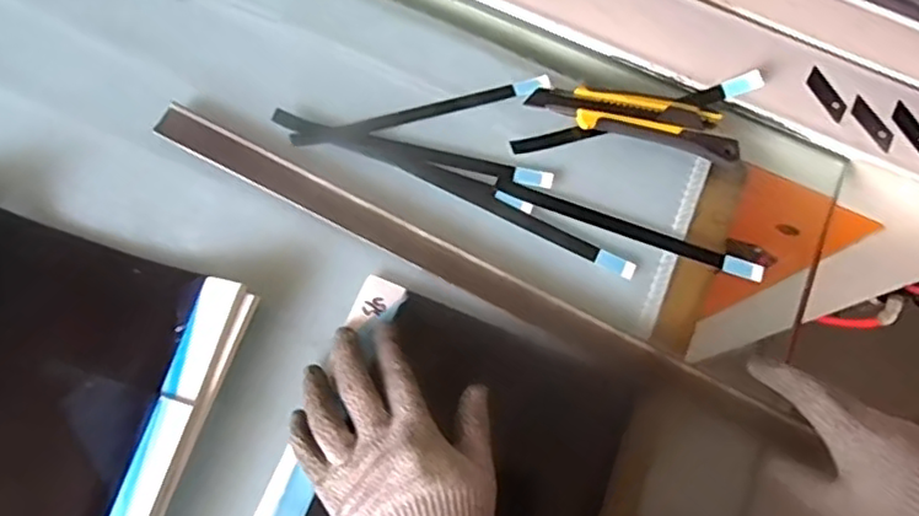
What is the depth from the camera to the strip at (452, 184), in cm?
51.7
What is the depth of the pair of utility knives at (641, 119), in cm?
53.9
